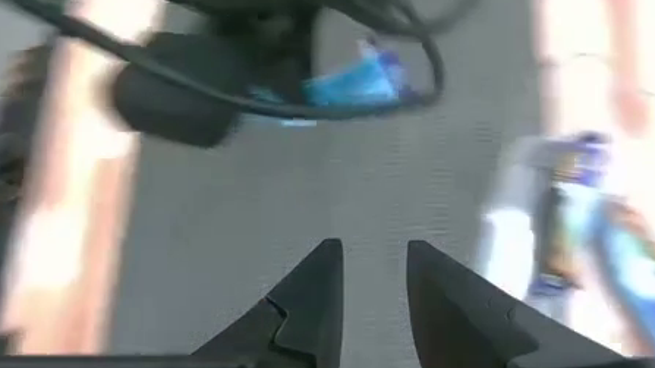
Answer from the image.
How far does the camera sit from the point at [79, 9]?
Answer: About 18.6 inches
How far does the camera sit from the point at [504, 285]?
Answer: About 14.3 inches
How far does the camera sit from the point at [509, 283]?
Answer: About 14.3 inches
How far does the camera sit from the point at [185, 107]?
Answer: About 7.2 inches
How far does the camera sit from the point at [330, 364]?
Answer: About 3.1 inches
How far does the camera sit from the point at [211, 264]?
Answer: About 15.3 inches
